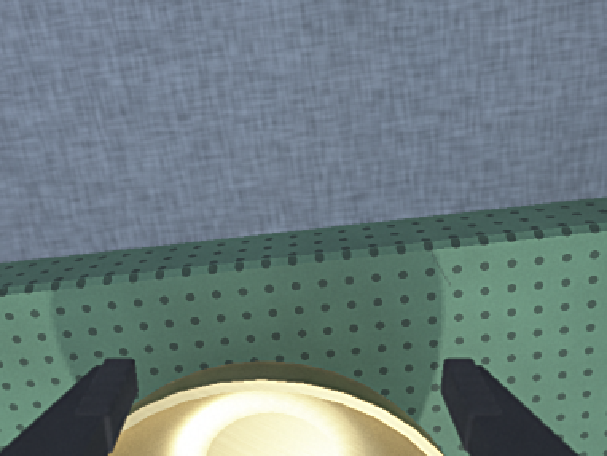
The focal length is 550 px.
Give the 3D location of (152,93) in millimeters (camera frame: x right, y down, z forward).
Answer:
(-217, -193, 785)

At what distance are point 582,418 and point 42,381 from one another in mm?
189

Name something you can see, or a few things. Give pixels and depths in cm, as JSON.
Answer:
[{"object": "bowl", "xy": [273, 445], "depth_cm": 19.2}]

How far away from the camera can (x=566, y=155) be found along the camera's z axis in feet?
2.669

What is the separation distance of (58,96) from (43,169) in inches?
4.45

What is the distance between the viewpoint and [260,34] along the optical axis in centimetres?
76.0

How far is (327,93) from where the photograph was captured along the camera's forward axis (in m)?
0.785

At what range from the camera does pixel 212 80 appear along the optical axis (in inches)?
30.69

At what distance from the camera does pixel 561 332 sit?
18.3cm

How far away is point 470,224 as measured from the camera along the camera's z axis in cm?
18.6

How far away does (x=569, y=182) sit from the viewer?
0.826m

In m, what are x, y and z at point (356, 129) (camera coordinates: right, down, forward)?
(0.077, -0.143, 0.802)

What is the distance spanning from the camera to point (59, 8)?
2.460ft

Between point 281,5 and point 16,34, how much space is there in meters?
0.369
